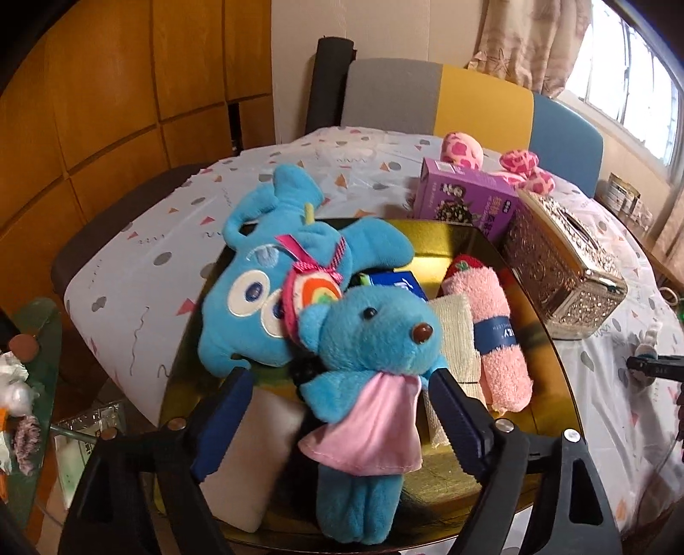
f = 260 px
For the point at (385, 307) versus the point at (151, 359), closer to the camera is the point at (385, 307).
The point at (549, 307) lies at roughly twenty centimetres from the camera.
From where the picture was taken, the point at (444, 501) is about thirteen centimetres away.
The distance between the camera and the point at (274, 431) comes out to fifteen centimetres.
